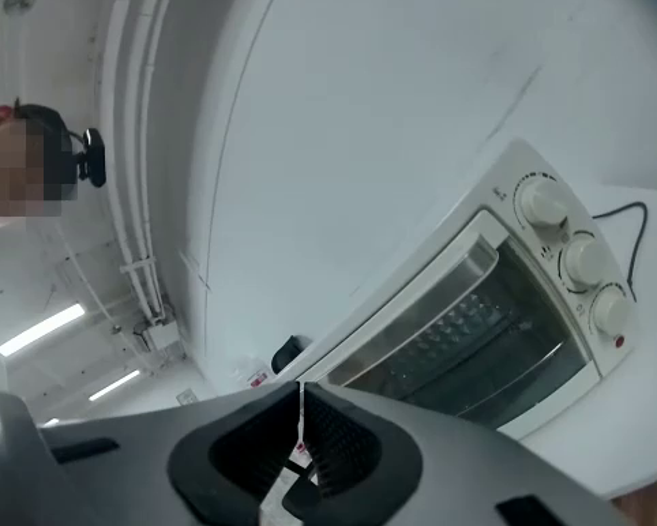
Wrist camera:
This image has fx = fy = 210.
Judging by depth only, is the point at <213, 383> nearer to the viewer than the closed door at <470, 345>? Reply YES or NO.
NO
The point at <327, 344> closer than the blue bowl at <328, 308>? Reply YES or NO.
not in this picture
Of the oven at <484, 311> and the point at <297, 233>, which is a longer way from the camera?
the point at <297, 233>
